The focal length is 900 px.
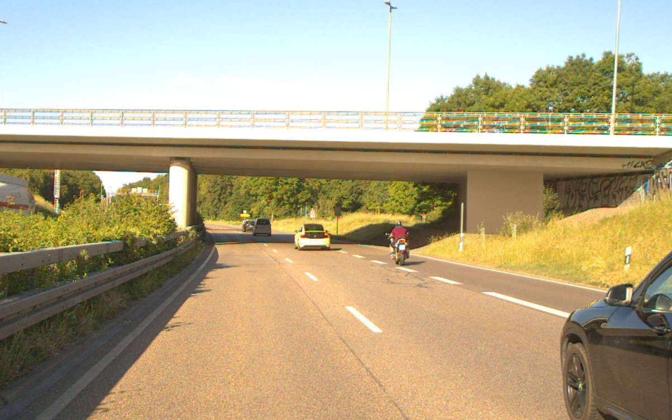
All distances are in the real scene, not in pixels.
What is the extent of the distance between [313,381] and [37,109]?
2069 inches

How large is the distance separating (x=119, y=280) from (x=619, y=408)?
10579 millimetres

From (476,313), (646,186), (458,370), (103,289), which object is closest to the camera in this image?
(458,370)

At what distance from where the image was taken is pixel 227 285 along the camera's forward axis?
22244mm

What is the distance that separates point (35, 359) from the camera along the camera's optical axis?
884 centimetres

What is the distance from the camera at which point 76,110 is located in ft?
184

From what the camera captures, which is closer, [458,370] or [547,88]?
[458,370]

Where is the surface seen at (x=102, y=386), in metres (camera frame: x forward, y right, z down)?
(8.26, -2.17, 1.57)

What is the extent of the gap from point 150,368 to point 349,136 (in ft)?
136

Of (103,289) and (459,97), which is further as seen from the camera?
(459,97)

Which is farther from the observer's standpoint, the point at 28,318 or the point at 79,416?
the point at 28,318

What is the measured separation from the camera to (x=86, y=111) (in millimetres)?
55853

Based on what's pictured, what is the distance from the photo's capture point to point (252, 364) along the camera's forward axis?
385 inches

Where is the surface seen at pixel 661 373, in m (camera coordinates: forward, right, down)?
(5.74, 2.03, 0.97)

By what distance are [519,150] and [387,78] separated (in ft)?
61.0

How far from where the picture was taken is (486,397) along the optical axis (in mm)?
8131

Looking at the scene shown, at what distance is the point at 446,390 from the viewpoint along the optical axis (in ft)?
27.3

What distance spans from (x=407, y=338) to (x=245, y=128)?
4135cm

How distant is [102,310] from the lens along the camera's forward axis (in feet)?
43.3

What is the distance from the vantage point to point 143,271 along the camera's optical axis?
1855 centimetres

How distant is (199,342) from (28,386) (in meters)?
3.57

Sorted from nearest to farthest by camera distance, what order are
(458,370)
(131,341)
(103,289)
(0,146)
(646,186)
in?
(458,370)
(131,341)
(103,289)
(646,186)
(0,146)

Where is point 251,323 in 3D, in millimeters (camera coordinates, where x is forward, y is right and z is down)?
(13793, -1309, 1663)
